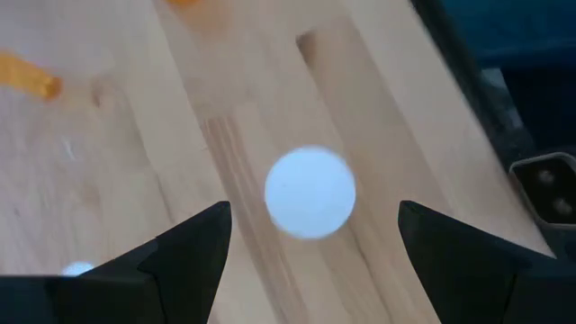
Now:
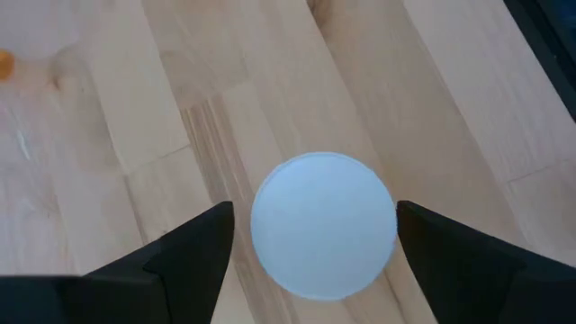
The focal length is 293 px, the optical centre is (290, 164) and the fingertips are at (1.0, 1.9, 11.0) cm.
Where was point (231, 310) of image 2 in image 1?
[242, 277]
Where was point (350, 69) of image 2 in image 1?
[328, 92]
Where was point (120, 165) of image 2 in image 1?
[150, 164]
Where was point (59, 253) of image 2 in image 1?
[101, 238]
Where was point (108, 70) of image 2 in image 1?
[139, 91]
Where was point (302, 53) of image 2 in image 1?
[293, 80]
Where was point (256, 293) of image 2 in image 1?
[261, 260]
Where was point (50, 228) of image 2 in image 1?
[94, 217]
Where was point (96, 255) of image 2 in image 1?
[132, 239]
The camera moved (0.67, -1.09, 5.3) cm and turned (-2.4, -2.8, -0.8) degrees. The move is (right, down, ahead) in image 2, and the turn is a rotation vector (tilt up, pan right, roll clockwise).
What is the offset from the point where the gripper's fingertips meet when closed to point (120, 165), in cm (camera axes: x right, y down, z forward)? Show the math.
Match in image 1: (150, 164)
Lens distortion: small
Corrected for the turn = (150, 164) rotated by (2.4, 2.8, 0.8) degrees = (167, 150)
Parallax in x = 167 - 120 = 47 px
Pixels from centre = 167 - 290 = -123 px
Depth = (focal length * move right - pixels from centre * move ahead) / parallax = (293 * 0.67 - (-123) * 5.3) / 47 = (196.31 - (-651.9)) / 47 = 848.21 / 47 = 18.0 cm
Right of the camera ~ -10.6 cm
Down from the camera ~ 0.0 cm
Offset = (right, down, depth) - fingertips = (-10.6, 0.0, 18.0) - (1.0, 1.9, 11.0) = (-11.6, -1.9, 7.0) cm
If I closed now, would that point be between the fingertips? no
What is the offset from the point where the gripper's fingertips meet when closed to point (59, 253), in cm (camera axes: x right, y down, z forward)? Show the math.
Match in image 1: (101, 238)
Lens distortion: small
Corrected for the turn = (101, 238) rotated by (2.4, 2.8, 0.8) degrees = (121, 221)
Parallax in x = 121 - 59 = 62 px
Pixels from centre = 121 - 290 = -169 px
Depth = (focal length * move right - pixels from centre * move ahead) / parallax = (293 * 0.67 - (-169) * 5.3) / 62 = (196.31 - (-895.7)) / 62 = 1092.01 / 62 = 17.6 cm
Right of the camera ~ -14.1 cm
Down from the camera ~ 5.4 cm
Offset = (right, down, depth) - fingertips = (-14.1, 5.4, 17.6) - (1.0, 1.9, 11.0) = (-15.1, 3.5, 6.6) cm
If I closed now, would that point be between the fingertips? no
